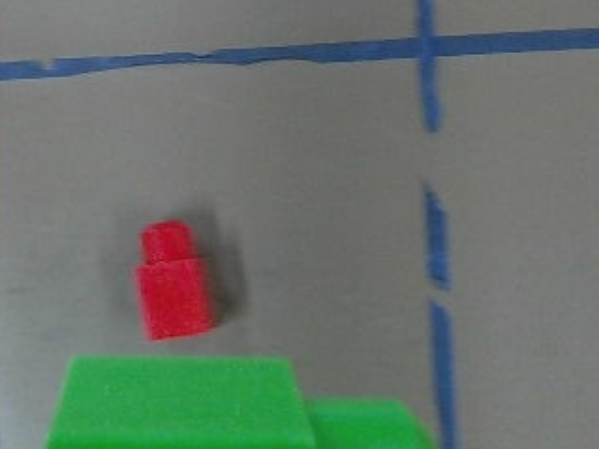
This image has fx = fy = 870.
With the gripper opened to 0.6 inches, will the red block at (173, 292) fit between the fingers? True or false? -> false
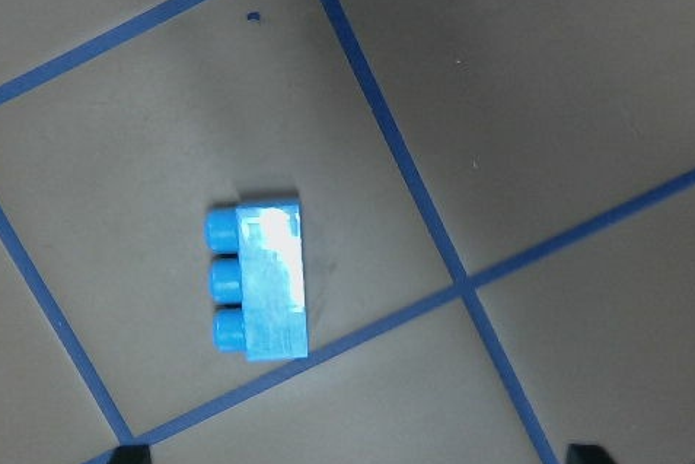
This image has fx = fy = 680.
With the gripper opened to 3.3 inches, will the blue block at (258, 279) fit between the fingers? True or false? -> true
